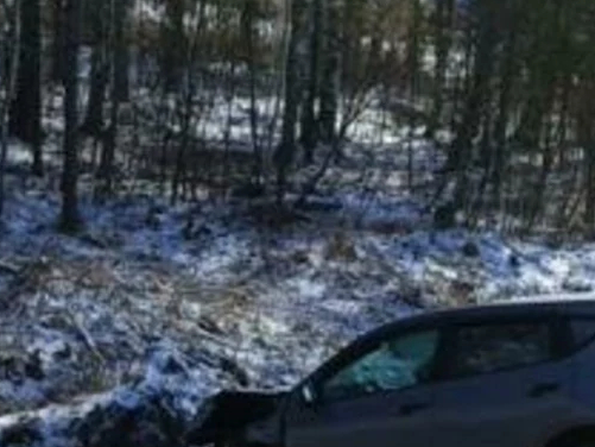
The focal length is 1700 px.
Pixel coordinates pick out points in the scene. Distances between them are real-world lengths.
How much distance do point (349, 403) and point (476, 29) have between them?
56.2 feet

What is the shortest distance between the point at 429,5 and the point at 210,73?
12.3 metres

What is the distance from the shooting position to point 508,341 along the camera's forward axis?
39.2 ft

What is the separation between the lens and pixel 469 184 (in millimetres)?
26291

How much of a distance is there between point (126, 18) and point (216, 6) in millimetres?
2938

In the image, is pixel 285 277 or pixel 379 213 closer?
pixel 285 277

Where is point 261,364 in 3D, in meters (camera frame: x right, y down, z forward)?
(-0.36, 1.42, 17.22)

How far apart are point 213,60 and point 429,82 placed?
37.8ft

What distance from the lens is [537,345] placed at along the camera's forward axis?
1183cm

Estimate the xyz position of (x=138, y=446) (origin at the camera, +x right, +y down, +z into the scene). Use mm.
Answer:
(-1263, 1770, 13578)

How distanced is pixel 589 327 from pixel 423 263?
9571 millimetres

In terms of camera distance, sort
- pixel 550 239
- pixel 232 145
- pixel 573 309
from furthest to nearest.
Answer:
pixel 232 145, pixel 550 239, pixel 573 309

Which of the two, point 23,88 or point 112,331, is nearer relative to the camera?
point 112,331

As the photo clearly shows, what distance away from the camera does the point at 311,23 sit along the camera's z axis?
3143 centimetres

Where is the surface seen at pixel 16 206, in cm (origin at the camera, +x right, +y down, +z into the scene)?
(-357, -22, 2179)

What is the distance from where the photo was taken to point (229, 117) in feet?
96.5

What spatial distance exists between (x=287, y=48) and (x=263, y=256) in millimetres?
9445

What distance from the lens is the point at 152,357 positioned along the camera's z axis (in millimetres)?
16232

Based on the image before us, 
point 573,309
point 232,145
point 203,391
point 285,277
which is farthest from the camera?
point 232,145

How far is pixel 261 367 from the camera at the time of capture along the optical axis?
17.1 m

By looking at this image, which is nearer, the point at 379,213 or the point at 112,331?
the point at 112,331

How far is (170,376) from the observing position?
15.9 m

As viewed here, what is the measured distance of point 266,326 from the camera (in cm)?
1820
